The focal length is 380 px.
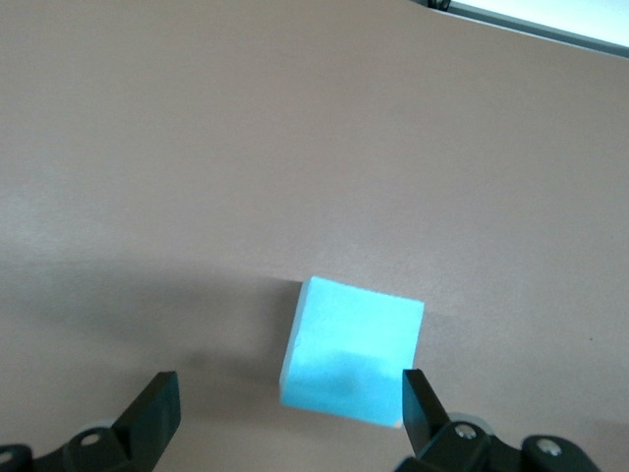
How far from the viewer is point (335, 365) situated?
183 mm

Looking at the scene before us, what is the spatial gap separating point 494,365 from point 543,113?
185 millimetres

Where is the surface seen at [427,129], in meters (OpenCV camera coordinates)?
(0.078, -0.077, 0.270)

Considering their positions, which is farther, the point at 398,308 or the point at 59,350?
the point at 59,350

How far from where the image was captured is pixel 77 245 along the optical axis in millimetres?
238

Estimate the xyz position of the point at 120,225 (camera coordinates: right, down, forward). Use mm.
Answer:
(-126, -8, 242)

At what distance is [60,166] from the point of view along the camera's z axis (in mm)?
246

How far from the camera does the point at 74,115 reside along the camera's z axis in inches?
9.93

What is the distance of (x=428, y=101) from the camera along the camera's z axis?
0.898 ft

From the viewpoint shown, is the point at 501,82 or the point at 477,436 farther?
the point at 501,82

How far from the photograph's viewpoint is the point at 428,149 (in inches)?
10.52

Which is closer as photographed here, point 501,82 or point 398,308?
point 398,308

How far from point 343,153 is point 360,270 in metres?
0.081

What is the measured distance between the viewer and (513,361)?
0.246 metres

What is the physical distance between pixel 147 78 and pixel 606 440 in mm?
386

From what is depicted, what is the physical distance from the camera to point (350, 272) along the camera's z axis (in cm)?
24.8

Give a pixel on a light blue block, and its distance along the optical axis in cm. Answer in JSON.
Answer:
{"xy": [351, 351], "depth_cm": 18.5}

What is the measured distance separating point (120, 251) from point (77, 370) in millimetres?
75
